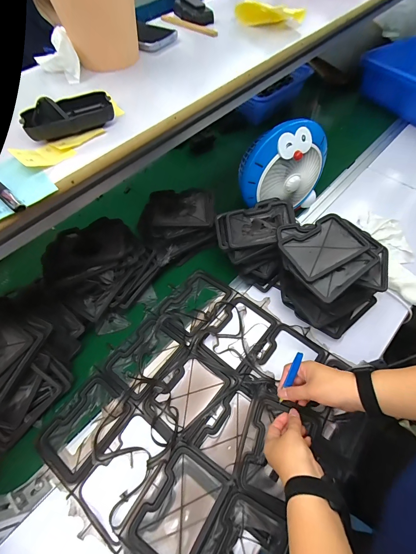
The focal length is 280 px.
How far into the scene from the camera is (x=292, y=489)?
0.350 meters

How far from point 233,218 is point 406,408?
0.455m

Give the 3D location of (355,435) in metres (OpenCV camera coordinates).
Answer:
(0.262, 0.283, 0.493)

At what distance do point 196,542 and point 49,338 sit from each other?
432 mm

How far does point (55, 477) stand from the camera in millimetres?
481

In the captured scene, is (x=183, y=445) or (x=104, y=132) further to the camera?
(x=183, y=445)

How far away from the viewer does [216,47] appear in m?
0.531

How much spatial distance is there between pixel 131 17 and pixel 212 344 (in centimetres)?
58.0

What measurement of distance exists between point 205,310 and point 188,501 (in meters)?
0.339

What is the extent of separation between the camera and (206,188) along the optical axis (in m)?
1.062

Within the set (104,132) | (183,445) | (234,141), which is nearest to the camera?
(104,132)

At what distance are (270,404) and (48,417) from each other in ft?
1.370

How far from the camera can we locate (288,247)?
540 millimetres

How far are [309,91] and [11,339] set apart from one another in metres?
1.255

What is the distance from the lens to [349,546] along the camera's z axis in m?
0.302

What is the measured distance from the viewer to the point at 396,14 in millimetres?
1183

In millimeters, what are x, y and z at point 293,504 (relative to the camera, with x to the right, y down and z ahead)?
(103, 275, 334)

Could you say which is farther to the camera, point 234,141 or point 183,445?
point 234,141

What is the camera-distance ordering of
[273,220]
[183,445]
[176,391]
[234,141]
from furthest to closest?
[234,141] → [273,220] → [176,391] → [183,445]

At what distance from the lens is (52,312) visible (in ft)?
1.861

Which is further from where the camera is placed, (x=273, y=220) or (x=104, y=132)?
(x=273, y=220)

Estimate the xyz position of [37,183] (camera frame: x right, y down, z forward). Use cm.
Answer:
(-19.4, -10.7, 31.7)

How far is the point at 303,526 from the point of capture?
1.025 ft
